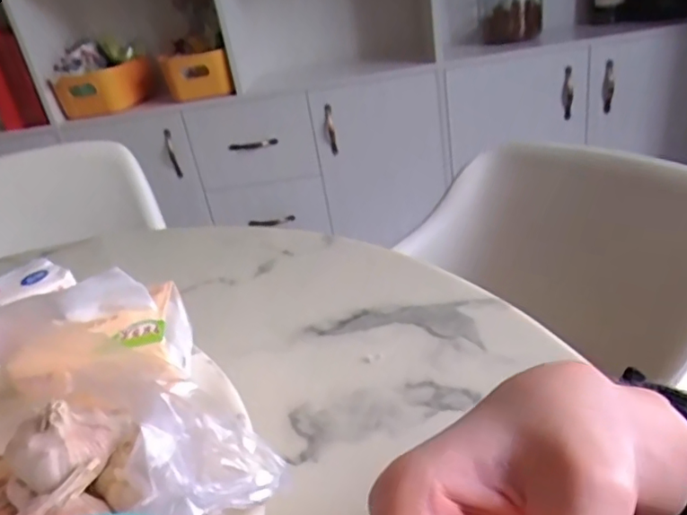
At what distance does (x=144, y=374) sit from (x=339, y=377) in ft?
0.642

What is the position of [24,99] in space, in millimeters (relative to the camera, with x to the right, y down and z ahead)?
(-894, -445, 1567)

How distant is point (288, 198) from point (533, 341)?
1.261 m

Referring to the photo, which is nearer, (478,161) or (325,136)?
(478,161)

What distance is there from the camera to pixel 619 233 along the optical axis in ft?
3.524

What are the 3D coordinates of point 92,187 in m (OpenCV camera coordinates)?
(-0.526, -0.148, 1.169)

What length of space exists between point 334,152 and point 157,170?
21.09 inches

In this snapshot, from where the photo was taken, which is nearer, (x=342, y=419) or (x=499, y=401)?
(x=499, y=401)

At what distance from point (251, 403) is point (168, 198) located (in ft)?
4.348

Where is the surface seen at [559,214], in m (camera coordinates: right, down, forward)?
(0.411, -0.081, 1.065)

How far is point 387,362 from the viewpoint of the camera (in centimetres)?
52.2

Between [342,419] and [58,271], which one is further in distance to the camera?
[58,271]

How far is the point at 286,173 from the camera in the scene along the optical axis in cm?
167.2

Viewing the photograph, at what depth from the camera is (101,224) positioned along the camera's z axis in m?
1.183

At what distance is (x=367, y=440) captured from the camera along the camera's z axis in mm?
443

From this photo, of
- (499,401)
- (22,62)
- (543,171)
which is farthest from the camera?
(22,62)

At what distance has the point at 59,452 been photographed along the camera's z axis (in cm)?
34.1

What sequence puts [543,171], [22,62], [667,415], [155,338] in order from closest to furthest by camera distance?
[667,415] → [155,338] → [543,171] → [22,62]

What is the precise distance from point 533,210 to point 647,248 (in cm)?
27.0

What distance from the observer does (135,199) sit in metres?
1.194

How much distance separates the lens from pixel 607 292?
1.246 m

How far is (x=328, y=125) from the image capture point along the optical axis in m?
1.577

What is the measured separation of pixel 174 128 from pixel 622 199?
1.193 meters
